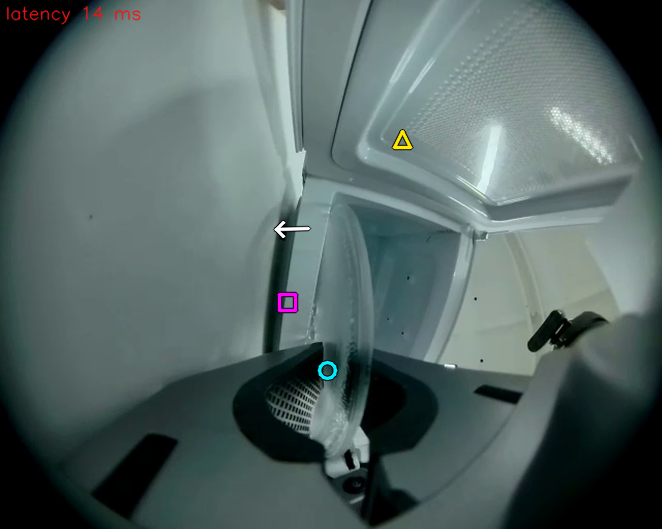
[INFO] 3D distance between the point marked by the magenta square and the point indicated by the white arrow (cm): 7.2
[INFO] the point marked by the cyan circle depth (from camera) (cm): 10.3
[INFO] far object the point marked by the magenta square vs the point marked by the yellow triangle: point marked by the magenta square
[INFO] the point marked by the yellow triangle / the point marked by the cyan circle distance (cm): 16.7
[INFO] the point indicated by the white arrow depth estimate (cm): 14.9
